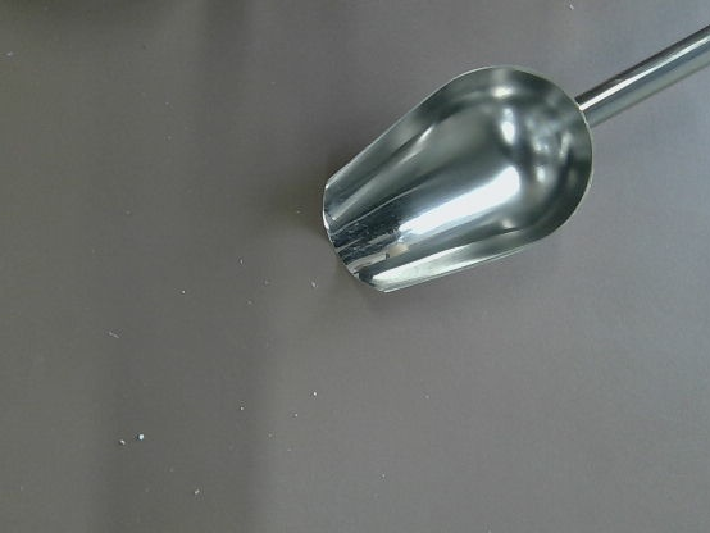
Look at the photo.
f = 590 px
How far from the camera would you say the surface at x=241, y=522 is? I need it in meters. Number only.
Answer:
0.344
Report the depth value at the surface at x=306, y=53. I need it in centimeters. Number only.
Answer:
34.6
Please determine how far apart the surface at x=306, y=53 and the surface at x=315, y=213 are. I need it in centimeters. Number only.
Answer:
9.5
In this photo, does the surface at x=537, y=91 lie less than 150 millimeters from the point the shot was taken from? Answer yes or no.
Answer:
no
